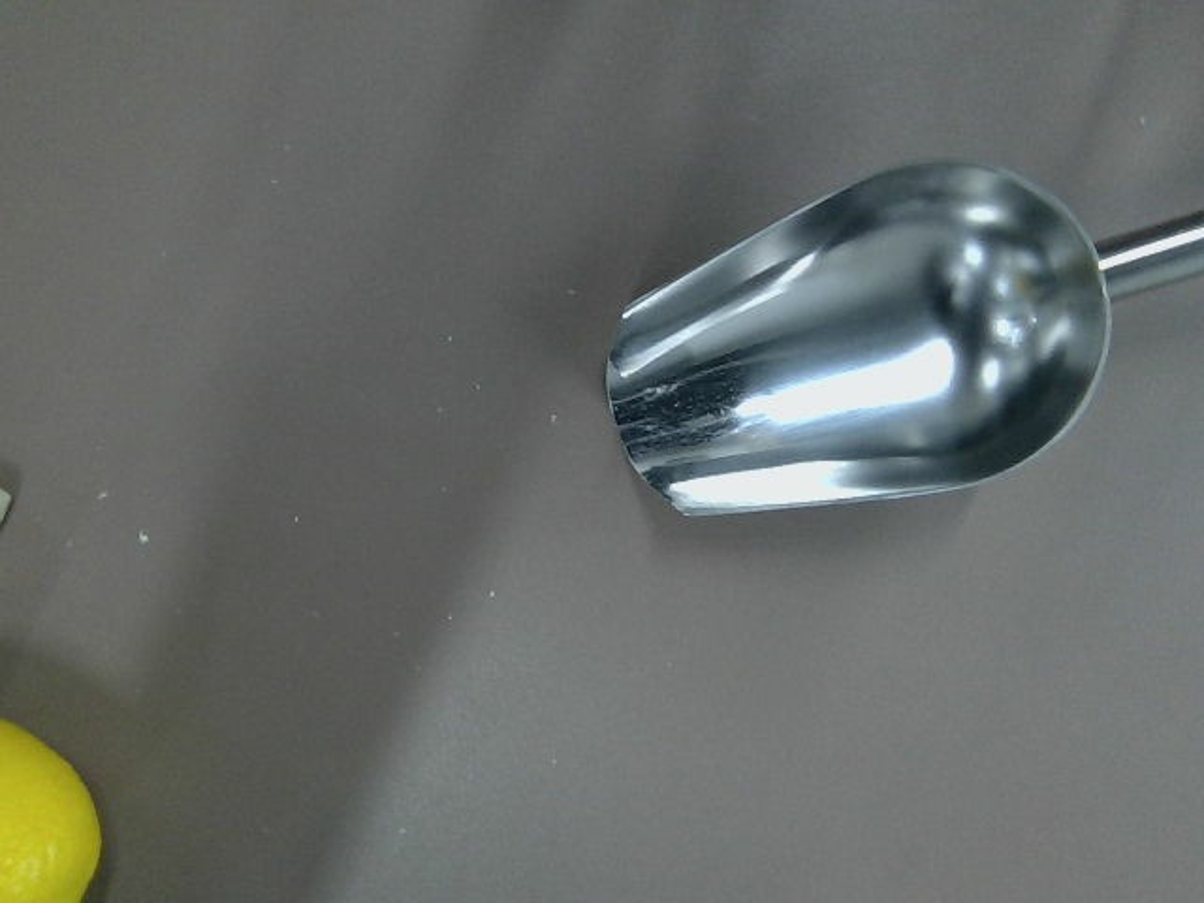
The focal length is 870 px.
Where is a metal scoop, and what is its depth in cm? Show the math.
Pixel: (896, 343)
Edges: (611, 361), (1109, 311)
Size in the image = sqrt((1109 - 611)**2 + (361 - 311)**2) = 501 px
Actual size ~ 15.1 cm
Distance = focal length * actual size / size in the image = 870 * 15.1 / 501 = 26.2 cm
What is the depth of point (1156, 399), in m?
0.297
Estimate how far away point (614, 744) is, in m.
0.298
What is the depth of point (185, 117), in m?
0.290
